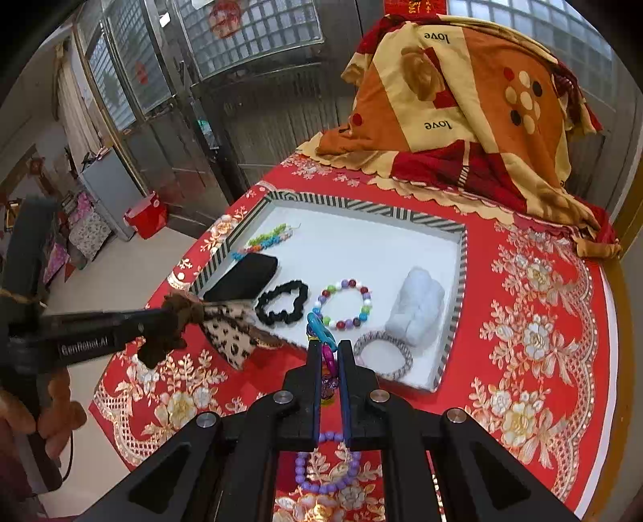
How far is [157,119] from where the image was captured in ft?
3.305

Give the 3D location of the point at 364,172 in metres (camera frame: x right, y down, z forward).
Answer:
(0.081, -0.223, 0.454)

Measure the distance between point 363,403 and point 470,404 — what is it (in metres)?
0.210

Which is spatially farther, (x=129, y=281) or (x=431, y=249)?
(x=129, y=281)

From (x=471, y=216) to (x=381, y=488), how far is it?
40.6 cm

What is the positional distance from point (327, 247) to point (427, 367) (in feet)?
0.692

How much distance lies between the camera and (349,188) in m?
0.436

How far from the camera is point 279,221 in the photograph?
1.332 ft

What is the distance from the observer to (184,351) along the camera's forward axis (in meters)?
0.298

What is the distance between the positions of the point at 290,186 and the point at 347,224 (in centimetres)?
18.0

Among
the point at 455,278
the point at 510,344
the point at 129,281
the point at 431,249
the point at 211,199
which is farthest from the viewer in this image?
the point at 129,281

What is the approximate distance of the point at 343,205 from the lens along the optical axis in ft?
1.202

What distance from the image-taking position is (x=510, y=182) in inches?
13.45

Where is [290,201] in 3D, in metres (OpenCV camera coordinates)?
(-0.058, -0.144, 0.409)

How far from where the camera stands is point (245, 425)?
6.0 centimetres

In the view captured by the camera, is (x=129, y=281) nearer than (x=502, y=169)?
No

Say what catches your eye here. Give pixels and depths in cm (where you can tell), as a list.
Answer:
- orange patterned blanket [462,100]: 33.1 cm
- white cloth roll [418,313]: 23.1 cm
- striped bangle [384,355]
- purple bead bracelet [328,462]
- beaded bracelet [346,305]
- black case [243,283]: 30.0 cm

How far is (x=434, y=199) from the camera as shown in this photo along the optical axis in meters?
0.382
